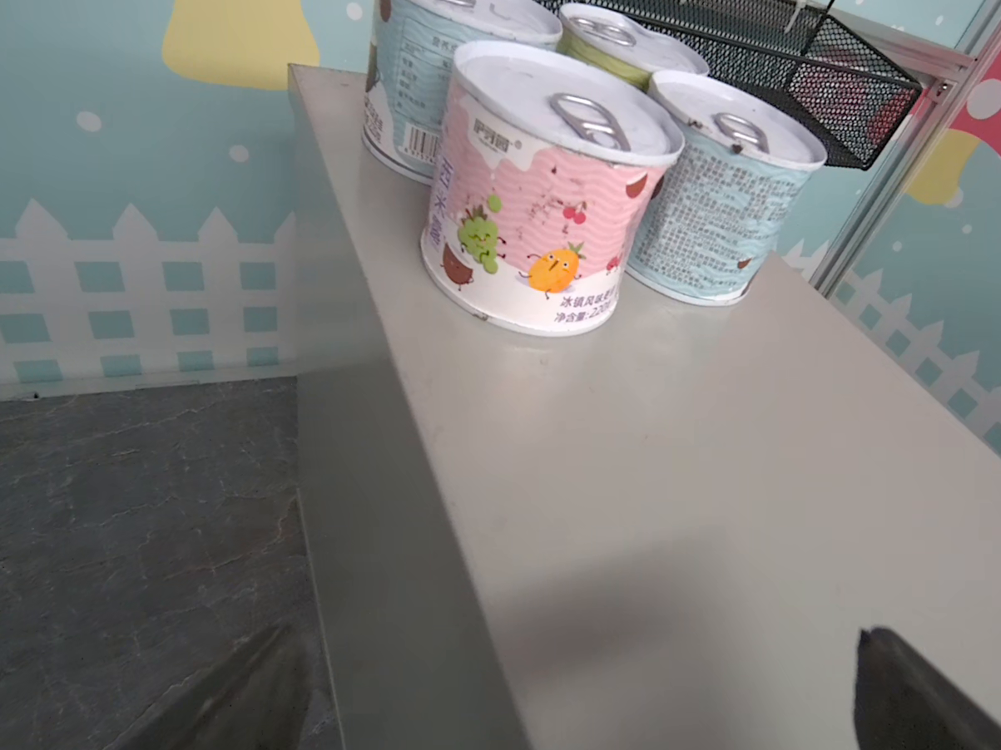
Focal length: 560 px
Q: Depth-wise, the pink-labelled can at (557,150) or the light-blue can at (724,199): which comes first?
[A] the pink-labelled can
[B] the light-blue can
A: [A]
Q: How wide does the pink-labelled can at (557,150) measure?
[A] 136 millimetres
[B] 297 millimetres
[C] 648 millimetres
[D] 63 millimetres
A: [D]
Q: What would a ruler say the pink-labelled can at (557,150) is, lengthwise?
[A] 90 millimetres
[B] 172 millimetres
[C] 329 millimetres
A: [A]
